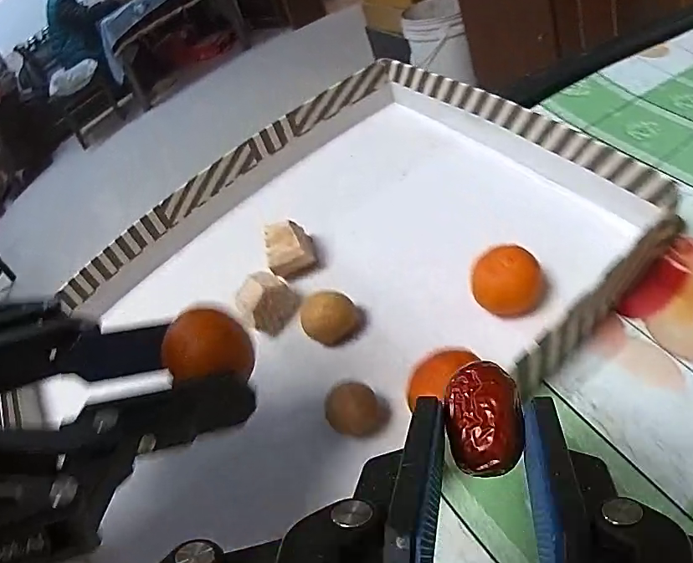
- shallower of pixel (482, 33) and the wrinkled red date at (483, 417): wrinkled red date at (483, 417)
- lens-to-pixel (442, 394) distance (inches): 7
- farther from lens, pixel (196, 209) or pixel (397, 23): pixel (397, 23)
- more distant: pixel (369, 236) or pixel (639, 409): pixel (369, 236)
- pixel (346, 64) observed depth (inches): 101
